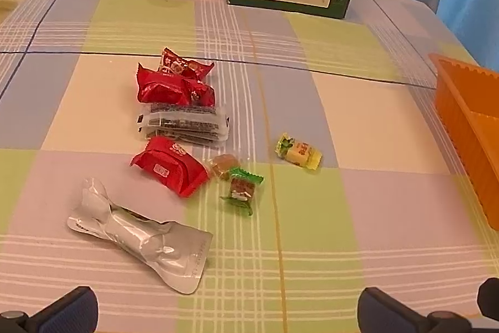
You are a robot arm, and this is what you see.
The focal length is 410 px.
[request] How long is the red pack at pixel 164,159 in reality (centimetres)? No need to be exact. Digits only.
[reply] 6
[request] Would you say the red pack at pixel 164,159 is wider than 1.8 cm? (Y/N)
[reply] Y
